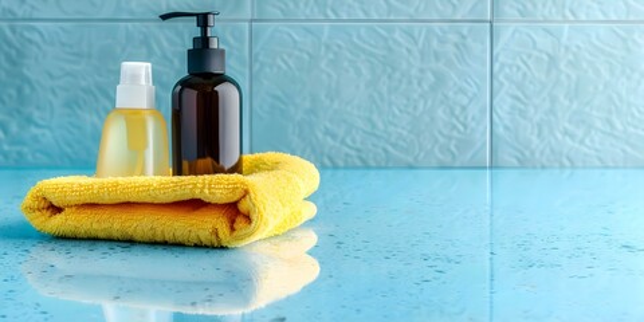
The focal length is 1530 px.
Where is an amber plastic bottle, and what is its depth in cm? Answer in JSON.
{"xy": [205, 109], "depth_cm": 156.5}
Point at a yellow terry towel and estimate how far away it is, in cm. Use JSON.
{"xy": [179, 204], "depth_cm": 146.0}
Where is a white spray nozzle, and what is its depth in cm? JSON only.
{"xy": [136, 86], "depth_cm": 156.3}
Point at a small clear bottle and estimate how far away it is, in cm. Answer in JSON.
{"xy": [134, 129], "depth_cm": 157.3}
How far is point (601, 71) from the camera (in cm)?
234.2
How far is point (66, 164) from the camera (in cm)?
231.7
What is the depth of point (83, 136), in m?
2.32
